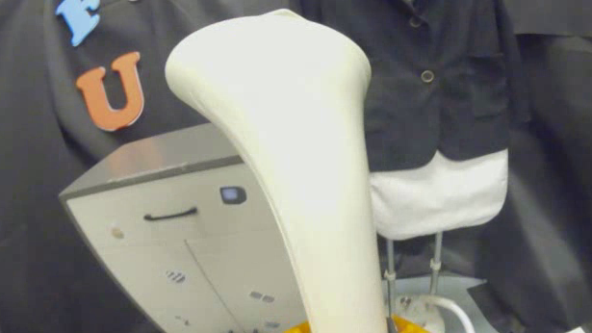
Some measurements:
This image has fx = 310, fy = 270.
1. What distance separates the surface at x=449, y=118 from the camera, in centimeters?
55.1 cm
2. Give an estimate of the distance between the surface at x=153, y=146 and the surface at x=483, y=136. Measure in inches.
29.4 in
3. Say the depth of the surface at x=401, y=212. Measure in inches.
23.6 in
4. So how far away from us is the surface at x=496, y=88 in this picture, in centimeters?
52.2 cm
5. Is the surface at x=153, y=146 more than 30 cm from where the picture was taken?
yes
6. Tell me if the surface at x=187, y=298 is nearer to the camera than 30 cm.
no
